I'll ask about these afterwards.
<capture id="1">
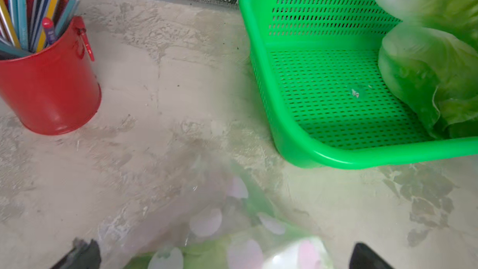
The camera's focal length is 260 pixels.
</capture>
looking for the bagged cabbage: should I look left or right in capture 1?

Right.

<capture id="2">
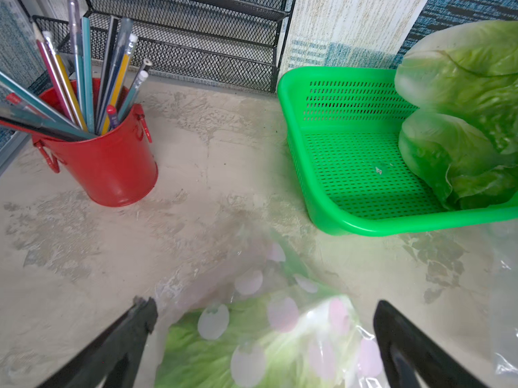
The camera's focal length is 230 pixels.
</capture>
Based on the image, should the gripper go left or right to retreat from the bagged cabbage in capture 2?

Left.

